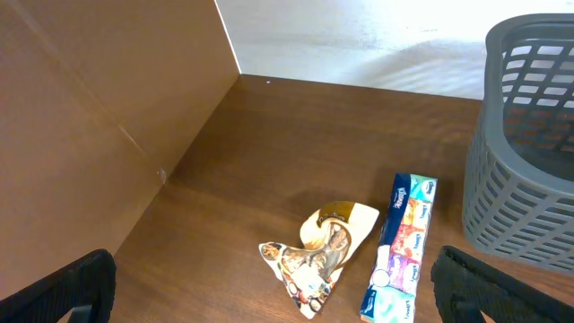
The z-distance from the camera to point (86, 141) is 52.0 cm.
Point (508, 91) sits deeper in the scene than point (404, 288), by 7.6 cm.
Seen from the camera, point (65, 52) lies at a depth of 46.4 cm.
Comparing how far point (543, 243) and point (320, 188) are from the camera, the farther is point (320, 188).
